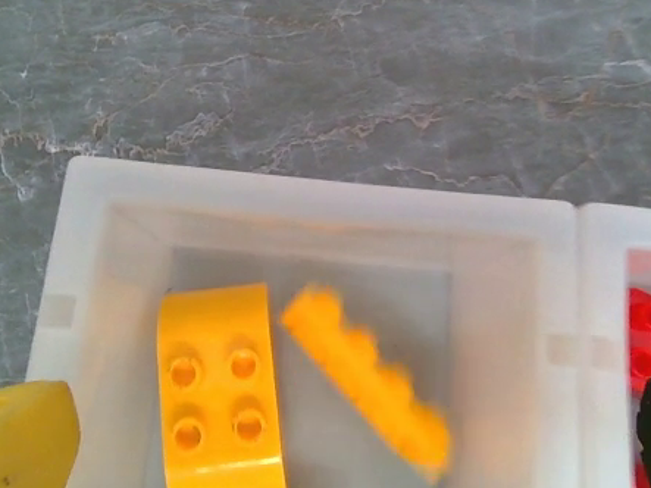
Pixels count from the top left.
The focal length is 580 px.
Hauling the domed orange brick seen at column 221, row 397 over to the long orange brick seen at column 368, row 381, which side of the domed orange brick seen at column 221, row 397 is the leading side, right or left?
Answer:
right
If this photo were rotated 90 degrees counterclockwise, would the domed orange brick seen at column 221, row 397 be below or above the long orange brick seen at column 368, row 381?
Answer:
below
